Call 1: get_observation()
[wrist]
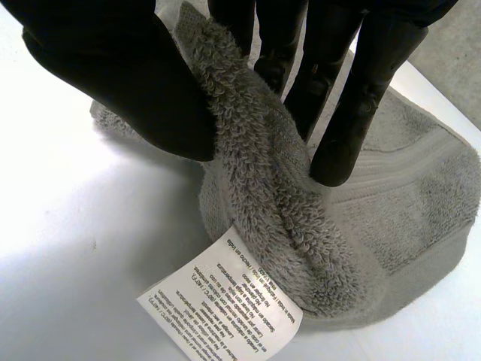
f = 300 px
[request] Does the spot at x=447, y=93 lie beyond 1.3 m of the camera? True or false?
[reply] False.
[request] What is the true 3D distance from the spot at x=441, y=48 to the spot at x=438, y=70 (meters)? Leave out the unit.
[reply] 0.040
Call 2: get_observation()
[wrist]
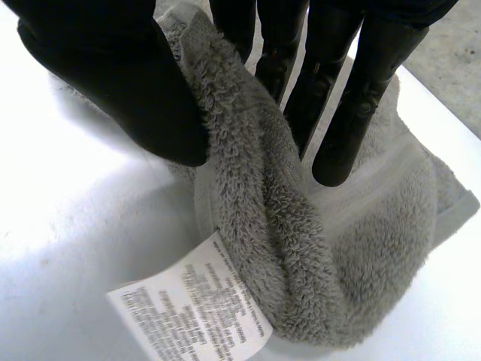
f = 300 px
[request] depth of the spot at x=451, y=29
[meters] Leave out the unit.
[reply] 0.475
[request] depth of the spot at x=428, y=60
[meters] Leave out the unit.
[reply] 0.508
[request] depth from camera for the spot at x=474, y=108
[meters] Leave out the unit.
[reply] 0.478
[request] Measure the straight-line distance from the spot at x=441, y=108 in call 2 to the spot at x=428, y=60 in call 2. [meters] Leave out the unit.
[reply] 0.090
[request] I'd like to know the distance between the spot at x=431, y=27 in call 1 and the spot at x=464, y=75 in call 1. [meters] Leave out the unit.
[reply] 0.112
